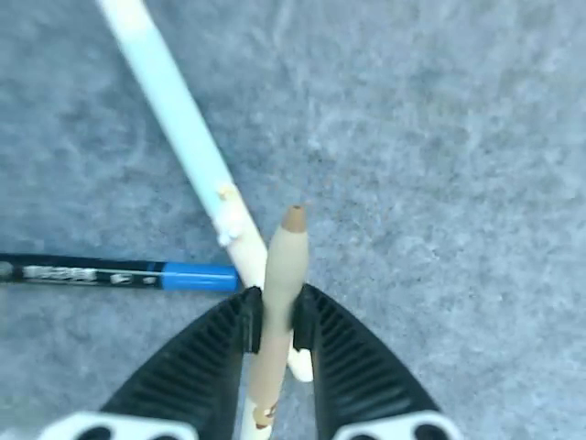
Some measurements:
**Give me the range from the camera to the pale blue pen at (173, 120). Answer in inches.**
4.9

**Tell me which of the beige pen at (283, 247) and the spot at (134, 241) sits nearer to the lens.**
beige pen at (283, 247)

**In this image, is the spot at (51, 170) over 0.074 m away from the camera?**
yes

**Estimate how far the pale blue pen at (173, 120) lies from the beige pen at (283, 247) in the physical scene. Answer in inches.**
2.0

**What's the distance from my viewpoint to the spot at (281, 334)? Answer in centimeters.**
12.5

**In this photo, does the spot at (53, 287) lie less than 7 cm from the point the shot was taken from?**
no

